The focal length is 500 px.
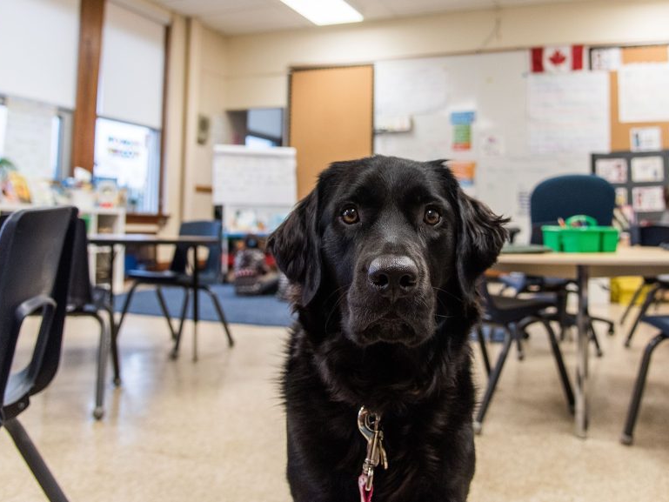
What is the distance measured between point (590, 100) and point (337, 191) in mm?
5483

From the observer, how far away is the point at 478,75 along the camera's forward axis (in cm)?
588

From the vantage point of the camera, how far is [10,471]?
1.60m

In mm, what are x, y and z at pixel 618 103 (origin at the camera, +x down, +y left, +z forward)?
(-1655, -3198, 5333)

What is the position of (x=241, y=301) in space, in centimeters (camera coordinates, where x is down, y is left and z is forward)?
(51, 94, 518)

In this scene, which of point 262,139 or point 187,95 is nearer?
point 187,95

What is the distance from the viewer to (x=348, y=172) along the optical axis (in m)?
1.08

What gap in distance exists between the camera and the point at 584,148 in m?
5.46

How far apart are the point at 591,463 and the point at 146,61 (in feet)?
22.2

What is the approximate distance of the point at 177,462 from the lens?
1.65m

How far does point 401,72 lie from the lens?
6.28 m

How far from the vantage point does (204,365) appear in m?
2.80

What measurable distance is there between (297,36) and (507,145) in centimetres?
330

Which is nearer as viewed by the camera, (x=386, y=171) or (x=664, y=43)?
(x=386, y=171)

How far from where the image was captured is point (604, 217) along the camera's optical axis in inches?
114

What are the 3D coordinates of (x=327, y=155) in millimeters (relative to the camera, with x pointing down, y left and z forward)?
(-1265, 81, 6603)

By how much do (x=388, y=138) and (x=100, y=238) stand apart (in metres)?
4.44

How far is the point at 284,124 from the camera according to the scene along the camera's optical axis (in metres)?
6.99

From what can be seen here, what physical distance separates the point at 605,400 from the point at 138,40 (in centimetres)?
657

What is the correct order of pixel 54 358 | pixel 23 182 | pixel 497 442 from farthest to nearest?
pixel 23 182 > pixel 497 442 > pixel 54 358

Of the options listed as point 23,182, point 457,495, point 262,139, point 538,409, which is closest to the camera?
point 457,495

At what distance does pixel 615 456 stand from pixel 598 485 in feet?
0.79

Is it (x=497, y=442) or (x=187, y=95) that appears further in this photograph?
(x=187, y=95)
